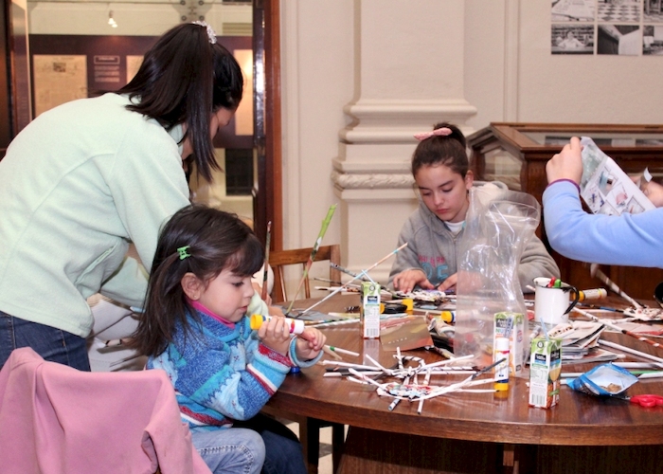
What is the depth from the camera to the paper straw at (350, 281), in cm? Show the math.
Edges: (299, 315), (407, 245)
True size across the line of sight ≈ 39.9 cm
Apparent size = sqrt((407 - 299)^2 + (315 - 245)^2) = 129 px
Focal length ≈ 800 px
Depth = focal length * true size / apparent size = 800 * 39.9 / 129 = 247.4 cm
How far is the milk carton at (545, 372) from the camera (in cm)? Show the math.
Edges: (546, 338), (543, 408)
True size across the line of sight ≈ 13.3 cm
Apparent size = sqrt((546 - 543)^2 + (408 - 338)^2) = 70 px
Depth = focal length * true size / apparent size = 800 * 13.3 / 70 = 152.0 cm
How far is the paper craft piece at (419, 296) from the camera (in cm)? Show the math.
Edges: (395, 294), (450, 297)
True size across the line of sight ≈ 17.1 cm
Apparent size = sqrt((450 - 395)^2 + (297 - 294)^2) = 55 px
Depth = focal length * true size / apparent size = 800 * 17.1 / 55 = 248.7 cm
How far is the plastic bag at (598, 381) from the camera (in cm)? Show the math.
Edges: (567, 383), (638, 379)
True size across the line of sight ≈ 14.0 cm
Apparent size = sqrt((638 - 567)^2 + (383 - 379)^2) = 71 px
Depth = focal length * true size / apparent size = 800 * 14.0 / 71 = 157.7 cm
